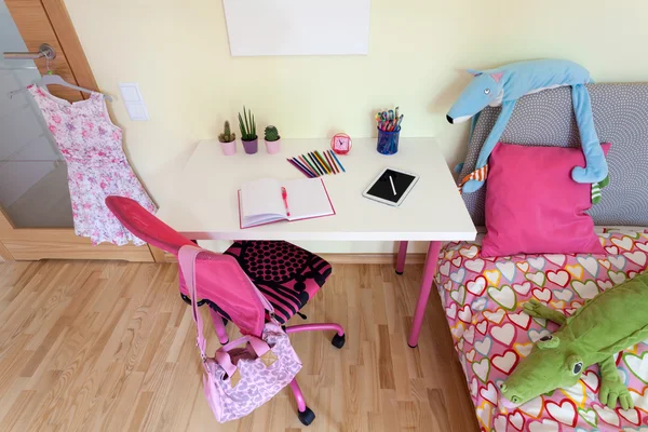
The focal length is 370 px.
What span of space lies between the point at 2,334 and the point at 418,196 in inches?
76.2

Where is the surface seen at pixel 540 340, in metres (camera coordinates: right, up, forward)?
(0.63, -0.36, 1.08)

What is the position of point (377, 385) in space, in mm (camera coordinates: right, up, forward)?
(215, -678, 1498)

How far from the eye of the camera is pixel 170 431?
4.52ft

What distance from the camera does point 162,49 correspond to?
1380 mm

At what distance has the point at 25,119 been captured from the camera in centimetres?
161

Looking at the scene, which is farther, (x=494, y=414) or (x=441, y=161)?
(x=441, y=161)

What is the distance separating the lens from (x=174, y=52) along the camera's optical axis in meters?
1.38

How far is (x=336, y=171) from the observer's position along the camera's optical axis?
4.48ft

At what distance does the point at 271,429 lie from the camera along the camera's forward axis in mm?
1381

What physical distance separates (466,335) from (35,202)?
2091mm

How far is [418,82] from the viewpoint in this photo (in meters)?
1.44

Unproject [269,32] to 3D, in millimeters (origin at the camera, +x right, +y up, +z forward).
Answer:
(-194, 653, 1331)

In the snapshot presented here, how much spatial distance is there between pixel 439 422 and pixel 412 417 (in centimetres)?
10

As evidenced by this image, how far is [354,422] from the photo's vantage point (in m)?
1.39

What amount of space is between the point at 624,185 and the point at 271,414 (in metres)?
1.61

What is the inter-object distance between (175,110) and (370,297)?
48.1 inches

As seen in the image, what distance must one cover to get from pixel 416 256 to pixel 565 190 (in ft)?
2.66

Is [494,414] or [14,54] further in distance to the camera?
[14,54]

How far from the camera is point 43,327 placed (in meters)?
1.72

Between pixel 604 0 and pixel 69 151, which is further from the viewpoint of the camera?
pixel 69 151
